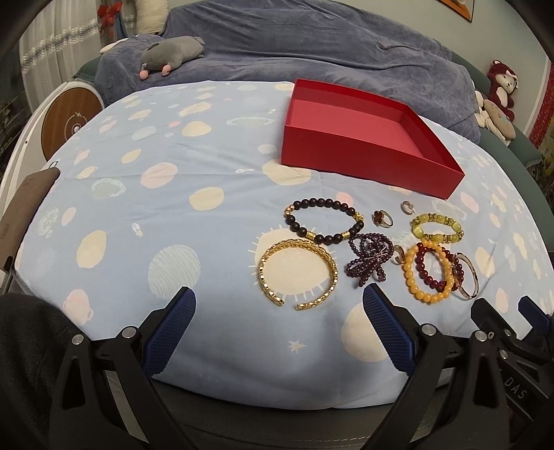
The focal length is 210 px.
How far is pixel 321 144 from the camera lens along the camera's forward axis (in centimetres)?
20.8

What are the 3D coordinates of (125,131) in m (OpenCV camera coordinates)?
(-0.278, -0.172, 0.289)

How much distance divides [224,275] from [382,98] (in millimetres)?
429

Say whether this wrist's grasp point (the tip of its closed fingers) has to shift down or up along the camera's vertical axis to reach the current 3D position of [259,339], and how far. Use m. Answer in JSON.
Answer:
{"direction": "down", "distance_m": 0.041}

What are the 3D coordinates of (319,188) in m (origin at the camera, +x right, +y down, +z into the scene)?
(0.043, -0.038, 0.216)

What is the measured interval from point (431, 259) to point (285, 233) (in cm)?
15.2

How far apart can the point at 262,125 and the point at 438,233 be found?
27.6 centimetres

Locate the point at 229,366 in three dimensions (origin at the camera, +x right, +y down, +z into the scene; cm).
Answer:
(-3.1, 9.1, 11.3)

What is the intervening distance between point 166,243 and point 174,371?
10.5 centimetres

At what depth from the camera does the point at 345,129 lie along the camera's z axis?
311mm

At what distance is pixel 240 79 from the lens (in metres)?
0.766

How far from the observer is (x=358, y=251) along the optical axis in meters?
0.172

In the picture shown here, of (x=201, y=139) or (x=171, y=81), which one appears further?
(x=171, y=81)

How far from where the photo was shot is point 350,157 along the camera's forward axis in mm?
215

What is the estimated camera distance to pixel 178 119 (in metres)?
0.305

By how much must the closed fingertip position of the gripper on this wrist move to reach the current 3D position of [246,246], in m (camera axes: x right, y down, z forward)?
(-0.024, -0.017, 0.039)

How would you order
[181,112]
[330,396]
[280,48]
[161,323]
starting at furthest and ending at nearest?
1. [280,48]
2. [181,112]
3. [330,396]
4. [161,323]

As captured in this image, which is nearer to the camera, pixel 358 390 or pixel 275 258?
pixel 358 390

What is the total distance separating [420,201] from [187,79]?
3.370ft

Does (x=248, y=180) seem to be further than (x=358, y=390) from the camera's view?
Yes

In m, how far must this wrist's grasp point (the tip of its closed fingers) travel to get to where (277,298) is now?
0.018

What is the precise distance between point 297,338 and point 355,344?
0.139 ft

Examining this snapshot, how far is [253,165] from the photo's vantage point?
0.233 m

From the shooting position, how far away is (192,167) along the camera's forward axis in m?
0.227

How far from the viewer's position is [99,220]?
0.172m

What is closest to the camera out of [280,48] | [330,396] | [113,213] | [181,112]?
[330,396]

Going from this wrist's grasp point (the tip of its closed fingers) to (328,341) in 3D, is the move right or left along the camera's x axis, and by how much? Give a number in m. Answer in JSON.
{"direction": "right", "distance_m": 0.035}
